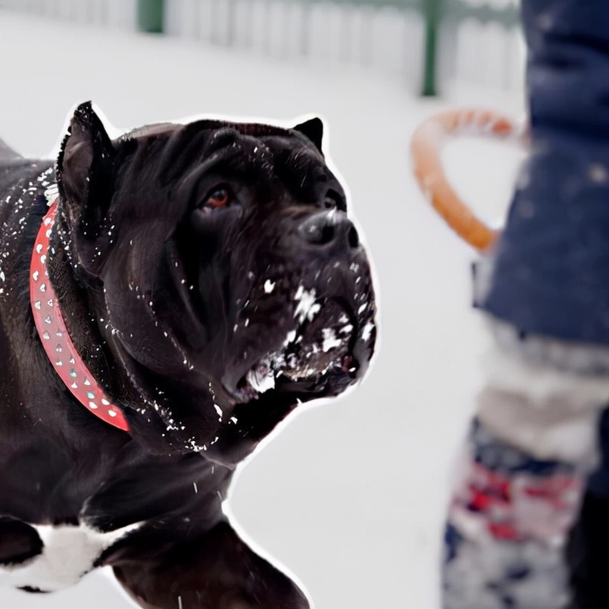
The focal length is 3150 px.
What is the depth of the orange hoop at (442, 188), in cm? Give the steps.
Edge pixels: (480, 109), (480, 252)
Real size: about 14.1 cm
Size in the image = 252 - 109 = 143 px
Distance from the camera = focal length * real size / size in the image = 3150 * 14.1 / 143 = 310.6 cm
